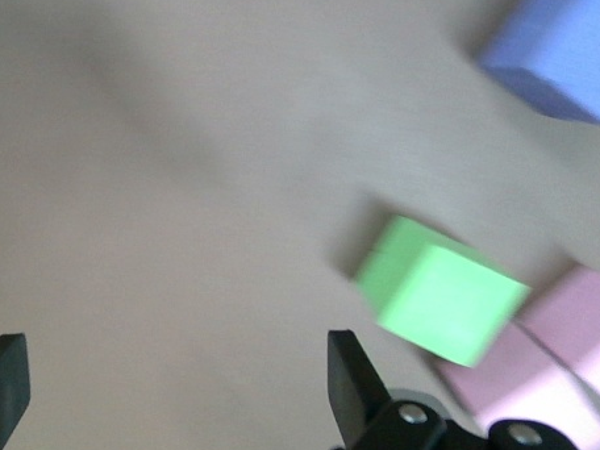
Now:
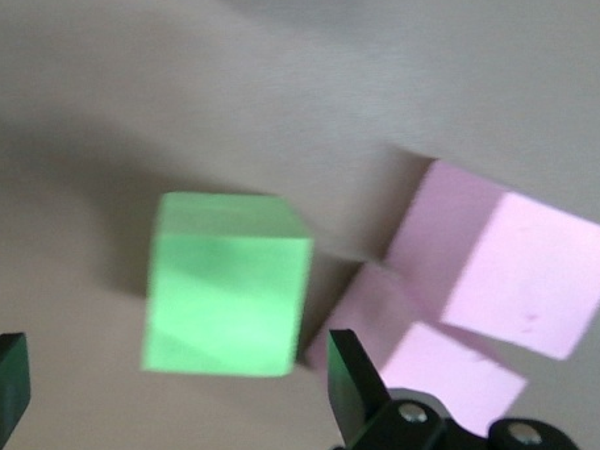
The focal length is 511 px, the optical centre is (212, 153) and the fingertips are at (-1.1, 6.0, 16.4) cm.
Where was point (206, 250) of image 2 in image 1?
[457, 265]
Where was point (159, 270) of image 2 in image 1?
[423, 264]
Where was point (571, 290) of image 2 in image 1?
out of view
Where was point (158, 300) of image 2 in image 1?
[412, 283]
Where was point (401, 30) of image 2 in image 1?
out of view
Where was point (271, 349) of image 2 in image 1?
[465, 346]
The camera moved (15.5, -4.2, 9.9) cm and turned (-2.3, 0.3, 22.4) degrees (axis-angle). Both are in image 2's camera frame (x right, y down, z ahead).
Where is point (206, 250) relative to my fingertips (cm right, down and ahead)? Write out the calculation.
Same point in image 1: (457, 265)
Lens distortion: small
Corrected for the turn = (457, 265) rotated by (2.3, -0.3, -22.4) degrees = (473, 144)
Parallax in x = 473 - 206 = 267 px
Pixels from centre = 473 - 212 = 261 px
Depth = (focal length × move right - pixels from centre × move ahead) / parallax = (511 × 15.5 - 261 × 9.9) / 267 = (7920.5 - 2583.9) / 267 = 5336.6 / 267 = 20.0 cm
Right of the camera = (x - centre x) × depth / focal length = (206 - 212) × 20.0 / 511 = -0.2 cm
Down from the camera = (y - centre y) × depth / focal length = (250 - 153) × 20.0 / 511 = 3.8 cm
Offset = (right, down, depth) - fingertips = (-0.2, 3.8, 20.0) - (-1.1, 6.0, 16.4) = (0.9, -2.2, 3.6) cm
Between the fingers? no
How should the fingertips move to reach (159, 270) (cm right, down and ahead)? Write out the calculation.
Same point in image 1: (423, 264)
Lens distortion: small
Corrected for the turn = (423, 264) rotated by (2.3, -0.3, -22.4) degrees = (441, 156)
Parallax in x = 441 - 159 = 282 px
Pixels from centre = 441 - 212 = 229 px
Depth = (focal length × move right - pixels from centre × move ahead) / parallax = (511 × 15.5 - 229 × 9.9) / 282 = (7920.5 - 2267.1) / 282 = 5653.4 / 282 = 20.0 cm
Right of the camera = (x - centre x) × depth / focal length = (159 - 212) × 20.0 / 511 = -2.1 cm
Down from the camera = (y - centre y) × depth / focal length = (270 - 153) × 20.0 / 511 = 4.6 cm
Offset = (right, down, depth) - fingertips = (-2.1, 4.6, 20.0) - (-1.1, 6.0, 16.4) = (-1.0, -1.4, 3.6) cm
Between the fingers? no
